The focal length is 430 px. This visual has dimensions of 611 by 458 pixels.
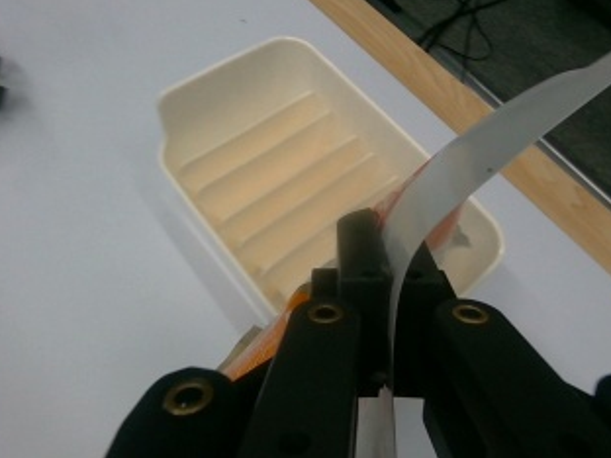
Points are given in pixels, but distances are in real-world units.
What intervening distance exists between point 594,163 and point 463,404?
1.523 m

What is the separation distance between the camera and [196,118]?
332 millimetres

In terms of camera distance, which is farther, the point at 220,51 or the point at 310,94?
the point at 220,51

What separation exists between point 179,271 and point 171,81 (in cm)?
20.1

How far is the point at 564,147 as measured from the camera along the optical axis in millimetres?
1297

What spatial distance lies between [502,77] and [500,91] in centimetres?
6.3

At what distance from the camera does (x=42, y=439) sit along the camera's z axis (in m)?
0.290

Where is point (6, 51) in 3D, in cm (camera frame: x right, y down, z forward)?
(-29.2, -17.4, 43.2)

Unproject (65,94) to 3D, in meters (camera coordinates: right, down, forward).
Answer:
(-0.226, -0.127, 0.414)

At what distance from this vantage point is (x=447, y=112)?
1.513 ft

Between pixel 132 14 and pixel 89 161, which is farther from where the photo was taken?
pixel 132 14

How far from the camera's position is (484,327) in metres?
0.066

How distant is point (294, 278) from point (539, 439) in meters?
0.281

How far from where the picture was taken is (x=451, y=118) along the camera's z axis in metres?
0.458

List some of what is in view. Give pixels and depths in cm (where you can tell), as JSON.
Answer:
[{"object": "ribbed floor", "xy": [294, 177], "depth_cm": 32.1}, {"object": "bag", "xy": [267, 345]}]

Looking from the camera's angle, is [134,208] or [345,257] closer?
[345,257]

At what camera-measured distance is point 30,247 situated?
34.6 centimetres

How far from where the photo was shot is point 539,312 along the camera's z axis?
34.6cm
